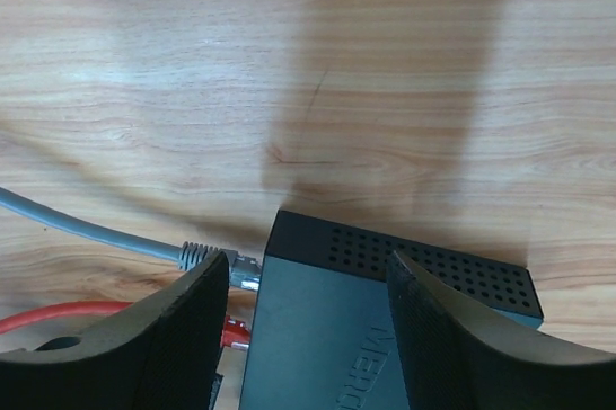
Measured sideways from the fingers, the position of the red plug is 32 mm left.
